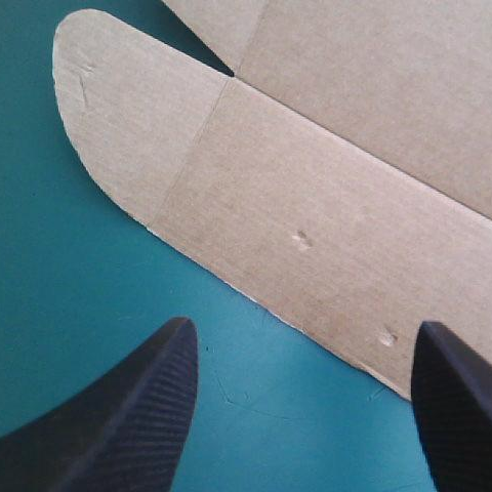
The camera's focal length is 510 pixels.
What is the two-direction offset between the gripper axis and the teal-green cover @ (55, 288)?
14.1 centimetres left, 6.5 centimetres down.
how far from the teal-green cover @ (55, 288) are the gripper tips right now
Approximately 22.0 centimetres.
